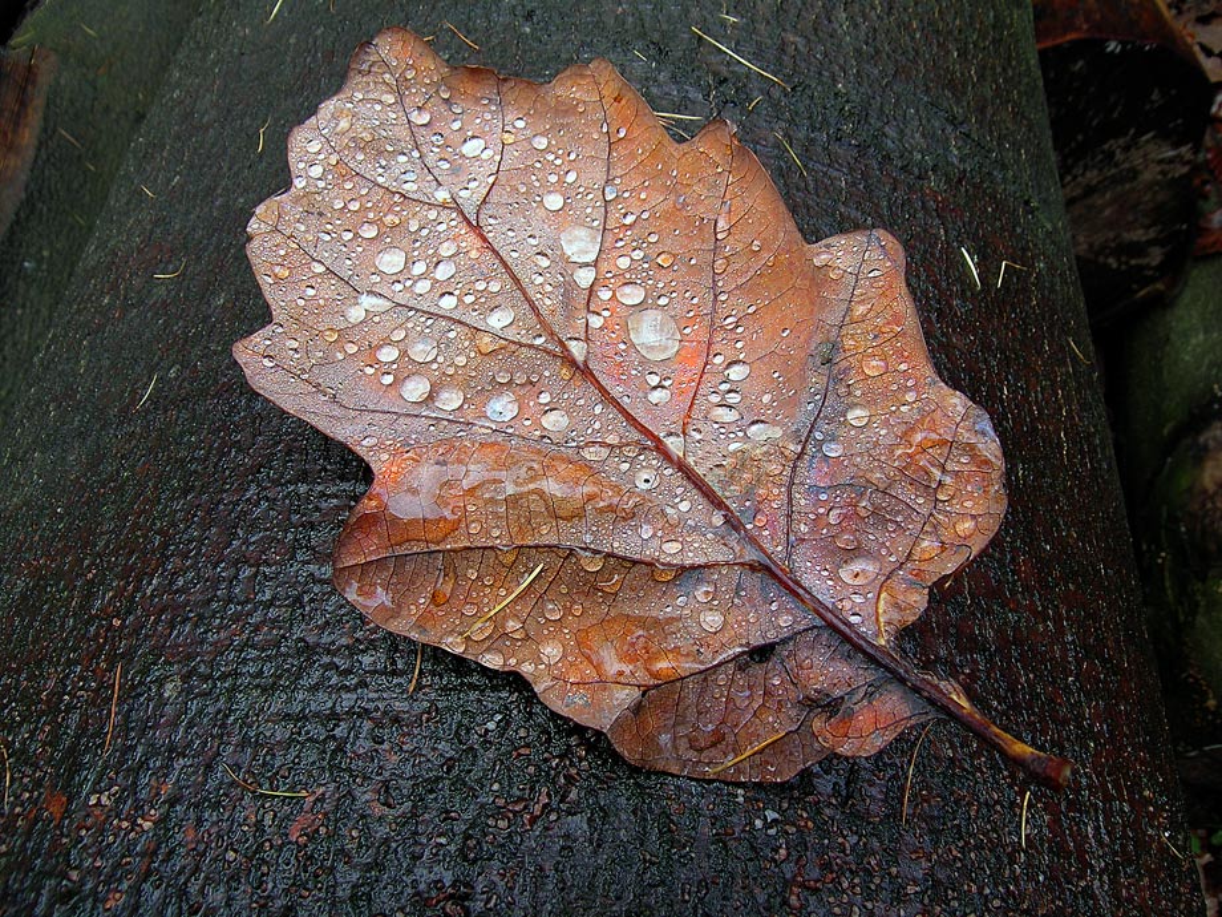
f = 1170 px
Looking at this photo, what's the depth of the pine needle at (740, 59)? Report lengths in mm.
166
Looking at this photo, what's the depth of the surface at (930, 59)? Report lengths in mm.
179
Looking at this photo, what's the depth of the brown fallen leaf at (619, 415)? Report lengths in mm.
119
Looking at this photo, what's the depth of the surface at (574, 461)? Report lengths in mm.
117
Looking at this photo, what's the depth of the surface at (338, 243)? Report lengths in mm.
122
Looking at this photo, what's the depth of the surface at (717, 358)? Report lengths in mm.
121
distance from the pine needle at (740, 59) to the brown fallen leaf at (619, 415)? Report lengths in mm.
72
